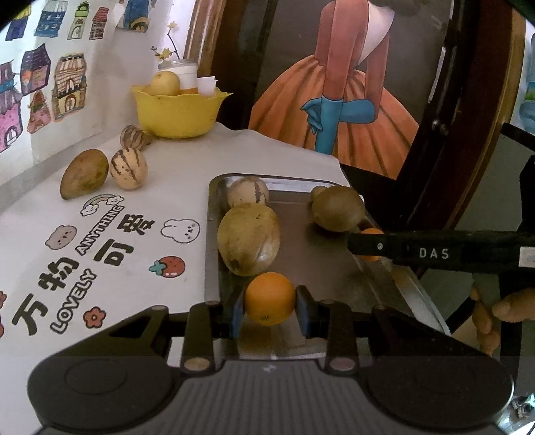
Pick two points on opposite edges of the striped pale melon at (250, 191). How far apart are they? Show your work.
Actual span ~ 4.5 cm
Opposite edges: (227, 194), (267, 189)
Span in pixels = sqrt((267 - 227)**2 + (194 - 189)**2) = 40 px
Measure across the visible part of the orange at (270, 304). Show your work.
Actual span ~ 3.3 cm
Opposite edges: (270, 272), (270, 326)
Span in pixels = 326 - 272 = 54 px
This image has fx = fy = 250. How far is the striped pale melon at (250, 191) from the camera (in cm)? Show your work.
Distance = focal length * actual span / span in pixels = 250 * 4.5 / 40 = 28.1 cm
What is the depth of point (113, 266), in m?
0.180
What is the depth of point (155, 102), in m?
0.363
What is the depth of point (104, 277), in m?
0.168
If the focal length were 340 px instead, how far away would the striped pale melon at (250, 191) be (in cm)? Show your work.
Distance = focal length * actual span / span in pixels = 340 * 4.5 / 40 = 38.2 cm
